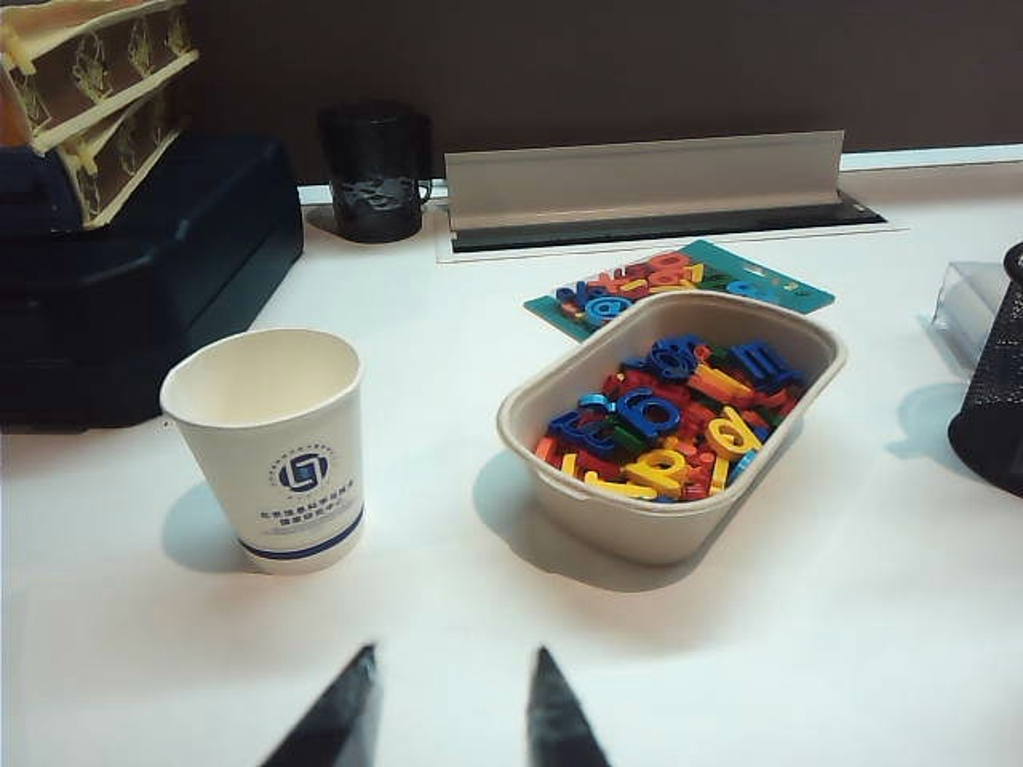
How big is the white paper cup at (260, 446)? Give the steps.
Real size ≈ 10.1 cm
Edges: (259, 331), (263, 569)
Size in the image = sqrt((263 - 259)^2 + (569 - 331)^2) = 238 px
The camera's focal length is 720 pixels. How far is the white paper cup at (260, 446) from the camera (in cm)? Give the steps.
Distance = focal length * real size / size in the image = 720 * 10.1 / 238 = 30.6 cm
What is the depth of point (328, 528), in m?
0.301
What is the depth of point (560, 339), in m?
0.472
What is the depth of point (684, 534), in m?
0.284
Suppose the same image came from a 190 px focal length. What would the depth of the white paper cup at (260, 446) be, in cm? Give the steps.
Distance = focal length * real size / size in the image = 190 * 10.1 / 238 = 8.1 cm
